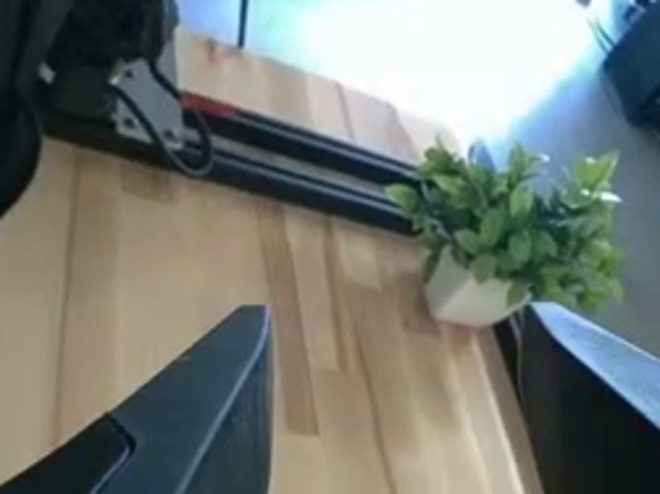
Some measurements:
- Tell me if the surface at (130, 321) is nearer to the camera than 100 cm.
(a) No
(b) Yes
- b
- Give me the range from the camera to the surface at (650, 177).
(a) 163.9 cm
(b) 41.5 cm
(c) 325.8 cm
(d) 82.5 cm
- c
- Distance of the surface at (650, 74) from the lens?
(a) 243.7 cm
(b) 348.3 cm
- b
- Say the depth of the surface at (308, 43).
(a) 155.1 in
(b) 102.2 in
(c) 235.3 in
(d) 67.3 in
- b
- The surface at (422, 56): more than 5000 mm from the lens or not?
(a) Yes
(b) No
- b
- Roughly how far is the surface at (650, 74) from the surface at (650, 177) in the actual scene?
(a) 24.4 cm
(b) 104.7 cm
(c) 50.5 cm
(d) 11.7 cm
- c
